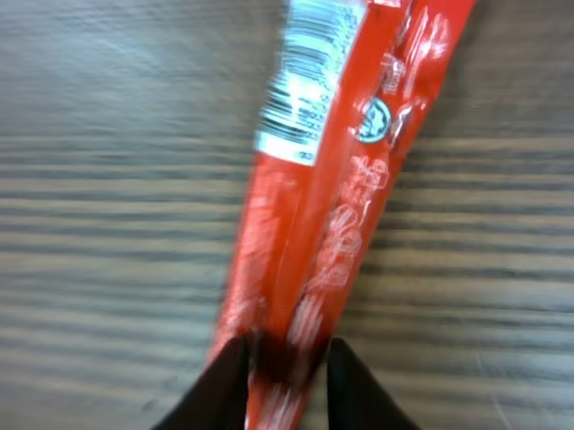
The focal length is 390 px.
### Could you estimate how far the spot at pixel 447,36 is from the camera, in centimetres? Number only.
7.5

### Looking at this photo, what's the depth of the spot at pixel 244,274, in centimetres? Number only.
9.0

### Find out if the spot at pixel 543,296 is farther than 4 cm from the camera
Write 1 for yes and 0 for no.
1

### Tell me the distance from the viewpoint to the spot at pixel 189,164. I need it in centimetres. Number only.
9.5

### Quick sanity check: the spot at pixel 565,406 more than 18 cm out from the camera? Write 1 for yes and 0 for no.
0

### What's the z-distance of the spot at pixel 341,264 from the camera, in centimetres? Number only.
8.5

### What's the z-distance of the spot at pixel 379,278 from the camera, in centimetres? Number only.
9.4

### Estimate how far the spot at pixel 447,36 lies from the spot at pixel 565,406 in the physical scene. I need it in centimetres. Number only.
9.1

